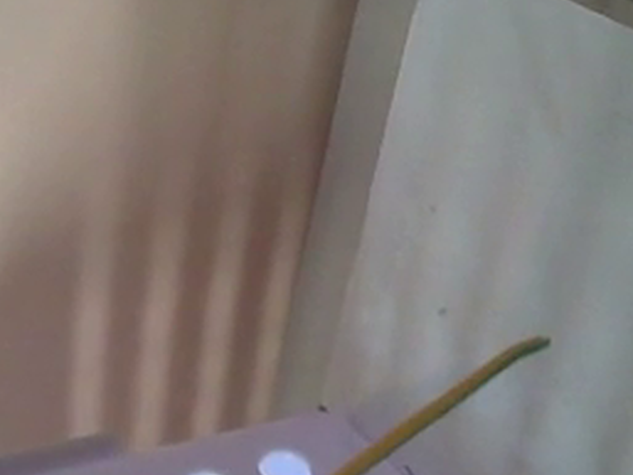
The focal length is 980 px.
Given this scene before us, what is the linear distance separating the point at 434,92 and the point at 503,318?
38 mm

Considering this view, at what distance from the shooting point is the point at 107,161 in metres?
0.189

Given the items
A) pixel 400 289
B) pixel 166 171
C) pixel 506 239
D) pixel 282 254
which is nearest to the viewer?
pixel 506 239

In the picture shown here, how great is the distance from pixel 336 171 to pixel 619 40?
3.56 inches

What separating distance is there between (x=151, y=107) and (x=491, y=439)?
3.49 inches

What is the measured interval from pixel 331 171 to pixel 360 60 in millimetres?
26

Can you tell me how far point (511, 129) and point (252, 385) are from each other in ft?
0.403

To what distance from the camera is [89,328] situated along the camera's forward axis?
0.208m

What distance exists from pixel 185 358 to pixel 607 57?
0.131 metres

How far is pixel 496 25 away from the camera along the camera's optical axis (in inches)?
5.74

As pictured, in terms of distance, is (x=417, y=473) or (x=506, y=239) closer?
(x=506, y=239)

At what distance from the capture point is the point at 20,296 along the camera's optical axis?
194 millimetres

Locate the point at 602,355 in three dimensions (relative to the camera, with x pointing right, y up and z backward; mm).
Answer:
(40, -16, -139)

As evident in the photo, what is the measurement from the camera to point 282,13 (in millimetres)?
194

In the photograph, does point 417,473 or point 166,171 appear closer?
point 417,473

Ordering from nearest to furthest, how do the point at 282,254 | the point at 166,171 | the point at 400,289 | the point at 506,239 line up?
the point at 506,239 → the point at 400,289 → the point at 166,171 → the point at 282,254

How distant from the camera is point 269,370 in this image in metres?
0.248

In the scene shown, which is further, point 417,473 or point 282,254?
point 282,254

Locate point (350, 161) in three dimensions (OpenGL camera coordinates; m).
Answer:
(0.007, 0.016, -0.207)

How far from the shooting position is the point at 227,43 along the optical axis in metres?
0.191

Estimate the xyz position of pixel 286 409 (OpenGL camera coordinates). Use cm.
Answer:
(-0.7, -4.2, -24.2)

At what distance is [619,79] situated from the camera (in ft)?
0.428

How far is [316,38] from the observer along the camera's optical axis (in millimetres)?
201
